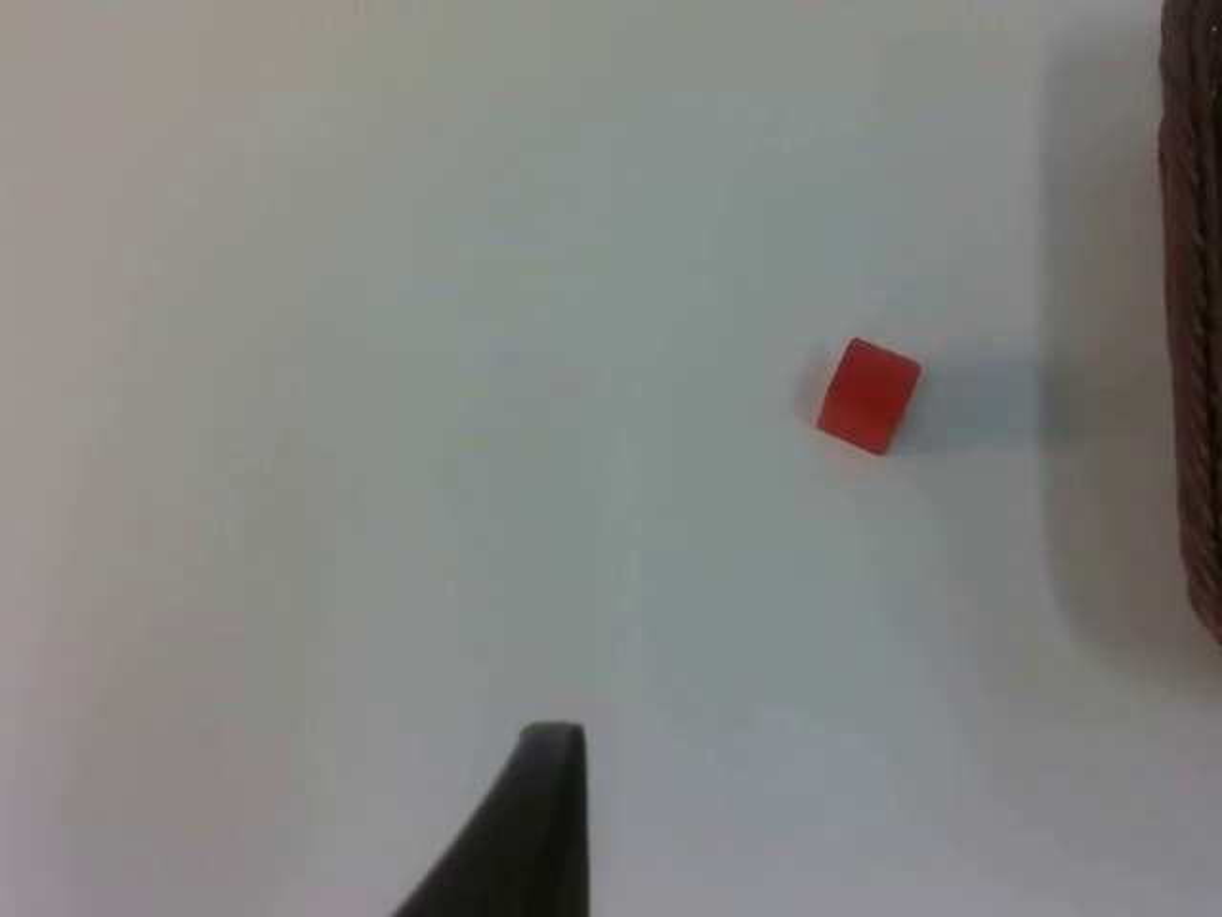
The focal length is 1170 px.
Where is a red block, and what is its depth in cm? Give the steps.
Location: (871, 386)
Edges: (848, 440), (888, 349)
Apparent size = √((888 - 848)² + (440 - 349)²) = 99 px
Physical size ≈ 3.8 cm
Distance from the camera = focal length · physical size / apparent size = 1170 · 3.8 / 99 = 44.9 cm
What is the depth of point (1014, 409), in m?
0.456
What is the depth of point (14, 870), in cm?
39.9
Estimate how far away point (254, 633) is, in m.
0.428
